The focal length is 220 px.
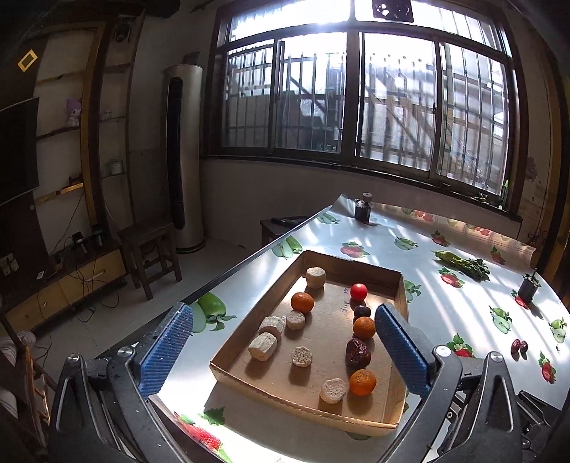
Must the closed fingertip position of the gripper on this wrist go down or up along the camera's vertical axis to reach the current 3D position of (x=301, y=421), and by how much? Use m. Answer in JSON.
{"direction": "down", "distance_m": 0.150}

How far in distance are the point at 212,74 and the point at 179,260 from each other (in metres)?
1.753

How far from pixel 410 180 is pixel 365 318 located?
47.54 inches

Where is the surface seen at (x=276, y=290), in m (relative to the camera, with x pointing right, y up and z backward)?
(-0.012, -0.079, -0.336)

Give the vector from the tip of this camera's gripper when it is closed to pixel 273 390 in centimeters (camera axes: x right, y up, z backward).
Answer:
(-1.2, -13.1, -6.9)

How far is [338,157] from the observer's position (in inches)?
57.55

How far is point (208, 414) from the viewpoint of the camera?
0.162 metres

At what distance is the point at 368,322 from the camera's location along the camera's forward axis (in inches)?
10.46

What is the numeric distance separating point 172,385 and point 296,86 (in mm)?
1840

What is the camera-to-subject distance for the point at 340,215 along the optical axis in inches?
29.33

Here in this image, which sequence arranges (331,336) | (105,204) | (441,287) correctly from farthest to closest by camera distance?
(105,204) → (441,287) → (331,336)

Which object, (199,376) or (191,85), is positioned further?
(191,85)

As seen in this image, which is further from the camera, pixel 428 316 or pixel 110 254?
pixel 110 254

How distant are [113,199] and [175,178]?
569 millimetres

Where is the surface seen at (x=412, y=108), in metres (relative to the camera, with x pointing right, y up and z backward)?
(0.861, 0.885, -1.084)

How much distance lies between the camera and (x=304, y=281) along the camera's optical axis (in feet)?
1.293

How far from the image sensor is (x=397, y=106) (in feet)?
3.719

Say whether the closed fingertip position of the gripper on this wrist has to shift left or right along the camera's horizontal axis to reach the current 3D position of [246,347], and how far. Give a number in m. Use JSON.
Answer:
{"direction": "left", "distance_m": 0.049}

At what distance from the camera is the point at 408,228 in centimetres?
68.1

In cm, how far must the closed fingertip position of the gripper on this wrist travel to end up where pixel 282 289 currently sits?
23.1

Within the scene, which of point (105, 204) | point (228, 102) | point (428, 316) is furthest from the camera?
point (228, 102)

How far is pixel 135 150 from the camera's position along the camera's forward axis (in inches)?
54.02

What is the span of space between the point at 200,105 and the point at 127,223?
49.03 inches

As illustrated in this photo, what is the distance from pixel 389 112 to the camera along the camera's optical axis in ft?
3.860

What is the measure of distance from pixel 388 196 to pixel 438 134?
57.7 centimetres

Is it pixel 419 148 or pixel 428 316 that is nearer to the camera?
pixel 428 316

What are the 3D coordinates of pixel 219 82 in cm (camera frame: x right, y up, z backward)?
(-61.2, 150.1, -162.4)
